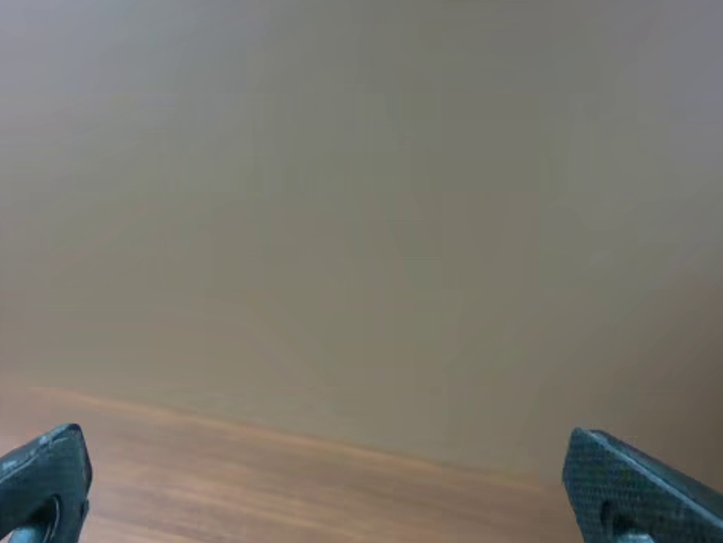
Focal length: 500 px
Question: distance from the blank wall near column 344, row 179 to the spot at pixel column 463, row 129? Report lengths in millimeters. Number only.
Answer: 151

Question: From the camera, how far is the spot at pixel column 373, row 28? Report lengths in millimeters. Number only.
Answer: 570

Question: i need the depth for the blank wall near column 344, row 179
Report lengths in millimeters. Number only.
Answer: 609

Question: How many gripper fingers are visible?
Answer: Two fingers

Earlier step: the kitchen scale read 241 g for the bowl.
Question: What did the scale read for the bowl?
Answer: The scale read 241 g for the bowl.

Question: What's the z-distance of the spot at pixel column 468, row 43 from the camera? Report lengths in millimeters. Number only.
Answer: 552

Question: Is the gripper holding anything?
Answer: No, nothing is between the gripper's fingers.

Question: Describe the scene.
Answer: A plain grey-beige surface, apparently a wall, fills most of the view. Below it is a brown, wood-like surface with lighter streaks. Two dark, textured gripper fingers reach in from the lower left and lower right corners.

